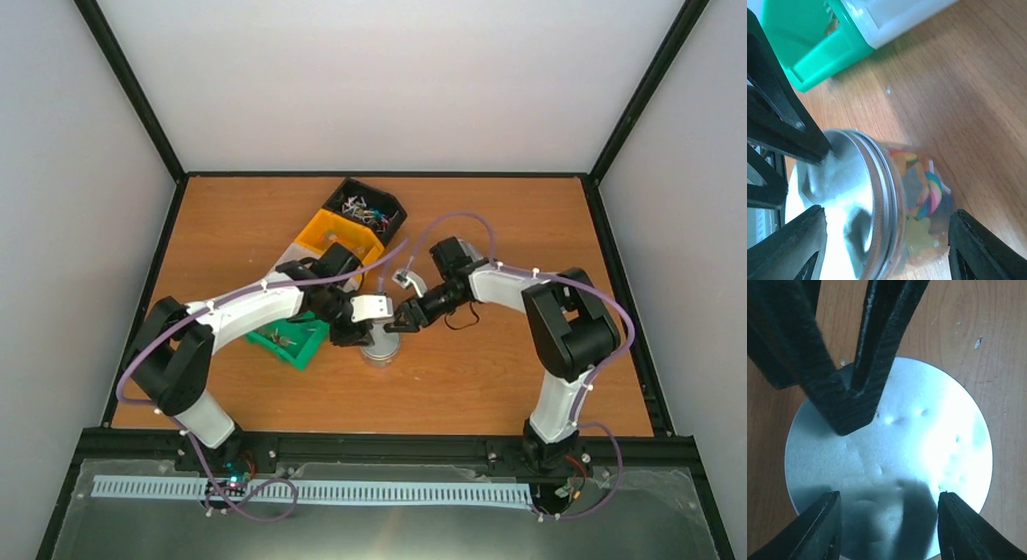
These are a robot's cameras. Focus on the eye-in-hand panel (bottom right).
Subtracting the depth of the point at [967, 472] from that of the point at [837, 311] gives 7.0 cm.
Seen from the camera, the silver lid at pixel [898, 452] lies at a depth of 10.4 cm.
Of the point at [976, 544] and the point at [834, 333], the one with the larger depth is the point at [834, 333].
